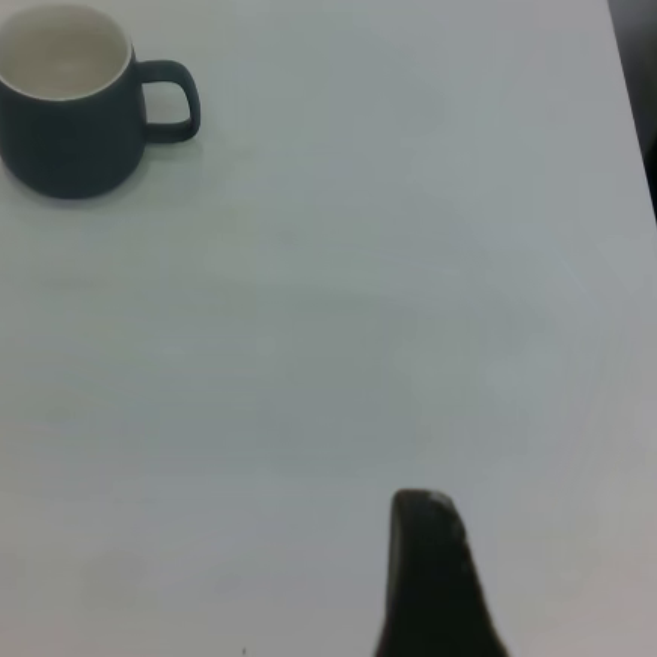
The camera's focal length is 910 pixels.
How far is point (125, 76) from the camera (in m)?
0.518
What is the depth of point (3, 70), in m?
0.534
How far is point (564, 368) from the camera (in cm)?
53.7
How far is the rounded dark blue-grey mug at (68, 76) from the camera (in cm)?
52.9
